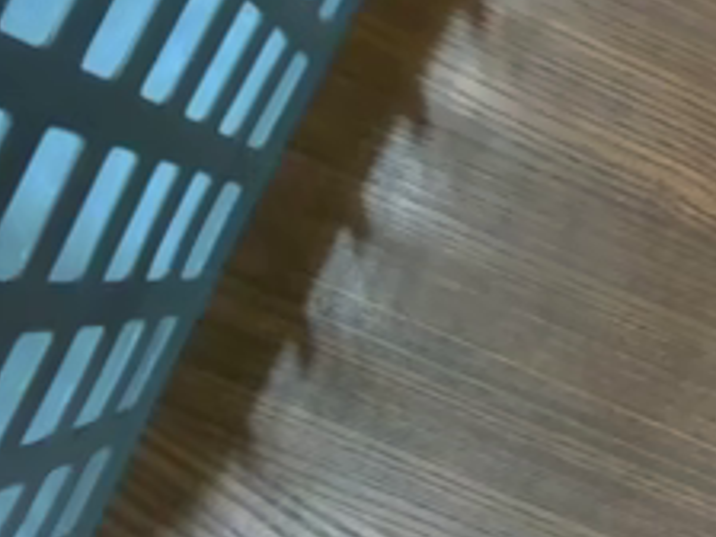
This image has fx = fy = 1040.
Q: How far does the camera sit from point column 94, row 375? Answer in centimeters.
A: 27.2 cm
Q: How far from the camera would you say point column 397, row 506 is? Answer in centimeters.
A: 30.7 cm
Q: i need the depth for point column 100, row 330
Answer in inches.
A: 10.3 in
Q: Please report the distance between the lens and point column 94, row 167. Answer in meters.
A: 0.218 m
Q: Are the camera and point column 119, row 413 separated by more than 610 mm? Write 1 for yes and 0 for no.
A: 0
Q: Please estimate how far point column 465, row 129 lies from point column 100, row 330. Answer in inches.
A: 4.6 in
